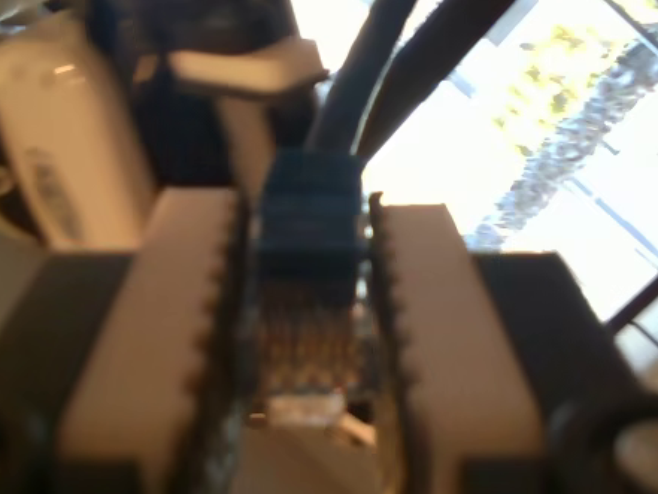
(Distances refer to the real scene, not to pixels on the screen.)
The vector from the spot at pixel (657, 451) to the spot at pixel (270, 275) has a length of 2 inches.
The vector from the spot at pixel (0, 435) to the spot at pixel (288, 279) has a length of 2 inches.
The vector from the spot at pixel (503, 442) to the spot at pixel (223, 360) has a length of 1 inch.
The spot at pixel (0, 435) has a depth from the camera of 3 inches.
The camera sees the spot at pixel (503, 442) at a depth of 3 inches.
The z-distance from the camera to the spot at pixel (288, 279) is 4 inches.
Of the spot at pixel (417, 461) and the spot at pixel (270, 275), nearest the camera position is the spot at pixel (417, 461).
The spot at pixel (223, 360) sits 3 inches from the camera.
